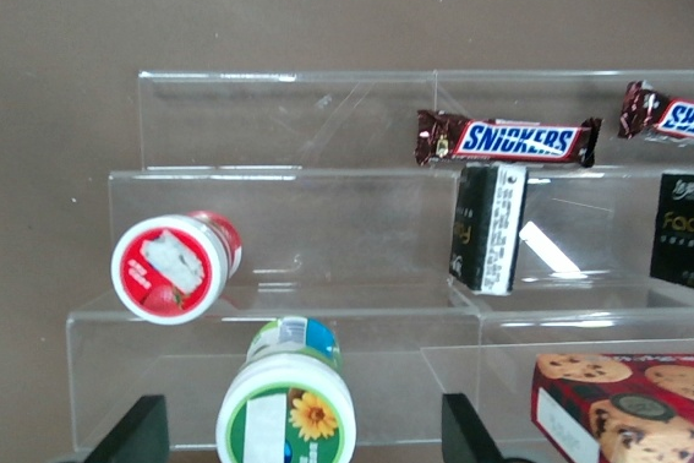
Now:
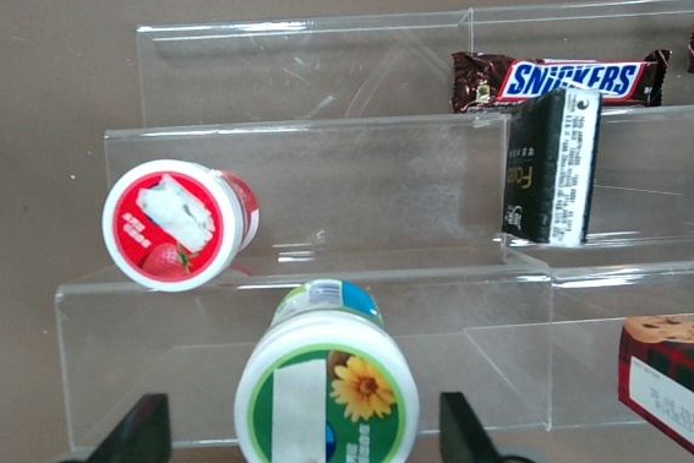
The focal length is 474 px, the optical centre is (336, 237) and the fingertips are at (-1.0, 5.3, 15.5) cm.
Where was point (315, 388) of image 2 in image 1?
[277, 415]
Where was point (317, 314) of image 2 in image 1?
[282, 356]
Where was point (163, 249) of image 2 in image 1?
[161, 290]
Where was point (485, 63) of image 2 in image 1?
[445, 121]
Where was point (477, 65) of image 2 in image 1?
[438, 122]
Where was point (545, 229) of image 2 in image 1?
[478, 280]
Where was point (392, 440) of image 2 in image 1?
[334, 454]
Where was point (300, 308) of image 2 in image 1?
[271, 345]
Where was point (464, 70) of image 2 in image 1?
[427, 125]
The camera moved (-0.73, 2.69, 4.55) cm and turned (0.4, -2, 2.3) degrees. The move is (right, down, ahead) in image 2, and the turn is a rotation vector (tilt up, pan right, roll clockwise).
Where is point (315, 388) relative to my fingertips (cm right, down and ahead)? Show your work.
Match in image 1: (277, 415)
Lens distortion: small
Without the rotation = (277, 415) rotated by (-0.4, 2, -2.3) degrees = (301, 420)
Shift in y = 420 - 388 = 32 px
Pixels from centre = 420 - 237 = 183 px
Depth = (focal length * move down - pixels from centre * move ahead) / shift = (474 * 2.69 - 183 * 4.55) / 32 = (1275.06 - 832.65) / 32 = 442.41 / 32 = 13.8 cm
Right of the camera = (x - centre x) * depth / focal length = (315 - 336) * 13.8 / 474 = -0.6 cm
Down from the camera = (y - centre y) * depth / focal length = (388 - 237) * 13.8 / 474 = 4.4 cm
From the fingertips = (right, down, depth) - fingertips = (-0.6, 4.4, 13.8) - (-1.0, 5.3, 15.5) = (0.4, -0.9, -1.7) cm
Between the fingers? yes
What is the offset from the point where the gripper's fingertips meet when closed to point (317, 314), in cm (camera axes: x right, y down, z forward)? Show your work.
Match in image 1: (282, 356)
Lens distortion: small
Without the rotation = (282, 356) rotated by (-0.4, 2, -2.3) degrees = (303, 361)
Shift in y = 361 - 314 = 47 px
Pixels from centre = 361 - 237 = 124 px
Depth = (focal length * move down - pixels from centre * move ahead) / shift = (474 * 2.69 - 124 * 4.55) / 47 = (1275.06 - 564.2) / 47 = 710.86 / 47 = 15.1 cm
Right of the camera = (x - centre x) * depth / focal length = (317 - 336) * 15.1 / 474 = -0.6 cm
Down from the camera = (y - centre y) * depth / focal length = (314 - 237) * 15.1 / 474 = 2.5 cm
From the fingertips = (right, down, depth) - fingertips = (-0.6, 2.5, 15.1) - (-1.0, 5.3, 15.5) = (0.4, -2.8, -0.4) cm
Between the fingers? no
